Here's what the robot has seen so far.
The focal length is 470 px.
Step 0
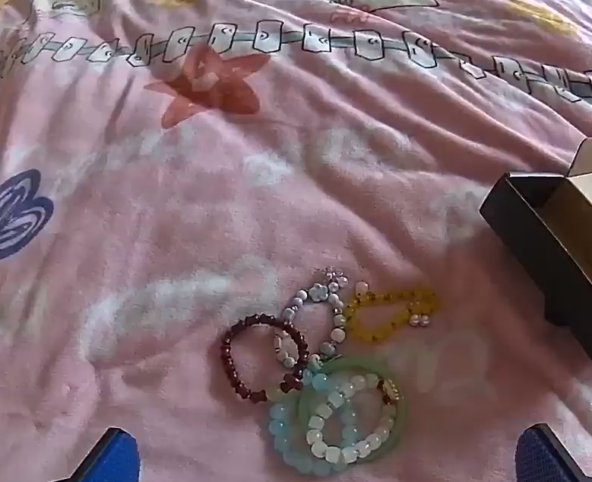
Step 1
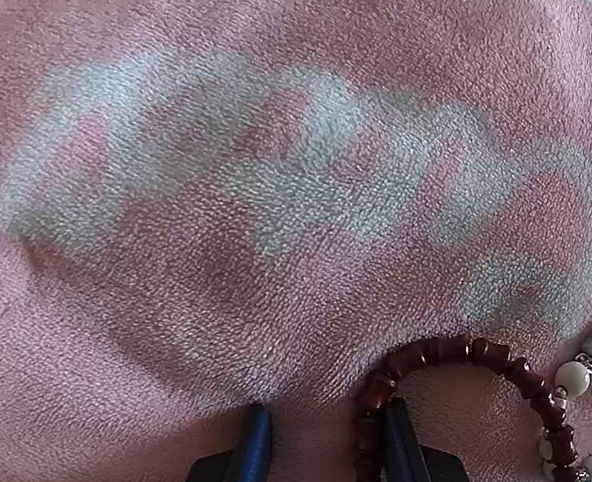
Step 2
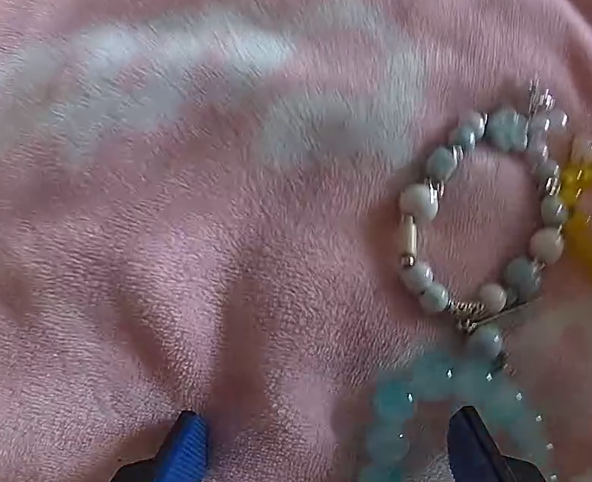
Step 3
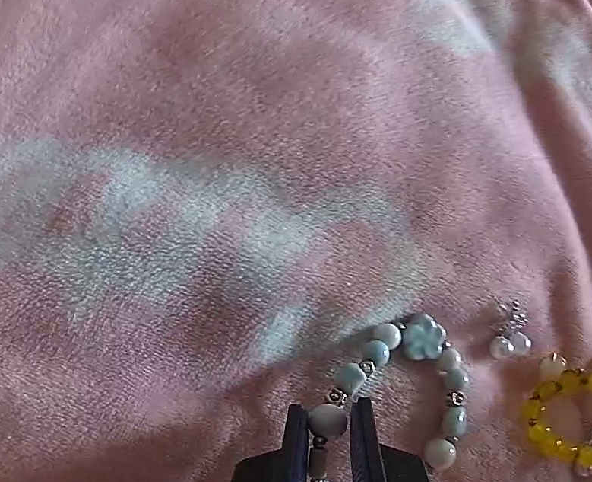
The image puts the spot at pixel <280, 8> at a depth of 0.144m.
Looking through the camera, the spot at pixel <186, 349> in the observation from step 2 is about 0.108m away.
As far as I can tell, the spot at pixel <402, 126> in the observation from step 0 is 0.441m from the camera.
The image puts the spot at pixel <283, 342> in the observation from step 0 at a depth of 0.327m.
